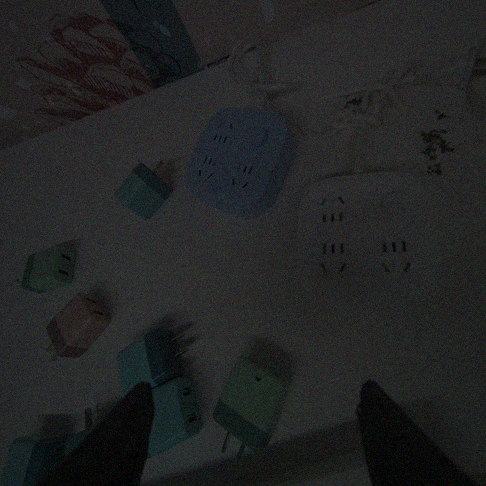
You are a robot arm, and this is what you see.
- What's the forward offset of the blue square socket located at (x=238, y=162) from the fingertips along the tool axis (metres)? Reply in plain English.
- The fingertips would draw even with the blue square socket located at (x=238, y=162) after a forward move of 0.206m.
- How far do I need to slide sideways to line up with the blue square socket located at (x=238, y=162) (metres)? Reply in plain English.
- The arm's lateral step to align the jaws with the blue square socket located at (x=238, y=162) is 0.014m left.
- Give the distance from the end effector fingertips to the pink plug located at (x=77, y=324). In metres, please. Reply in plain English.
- The pink plug located at (x=77, y=324) is located 0.242m from the end effector's fingertips.
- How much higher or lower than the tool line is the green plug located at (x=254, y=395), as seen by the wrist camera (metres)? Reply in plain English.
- In the gripper frame, the vertical correction needed to align with the green plug located at (x=254, y=395) is 0.094m down.
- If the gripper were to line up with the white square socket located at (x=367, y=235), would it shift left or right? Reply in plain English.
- In the photo, the white square socket located at (x=367, y=235) is found to the right of the gripper.
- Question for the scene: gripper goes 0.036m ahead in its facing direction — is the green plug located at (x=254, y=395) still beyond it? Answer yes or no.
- Yes.
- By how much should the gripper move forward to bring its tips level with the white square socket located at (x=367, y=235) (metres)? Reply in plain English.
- Along where the gripper points, the separation between its tips and the white square socket located at (x=367, y=235) is 0.121m.
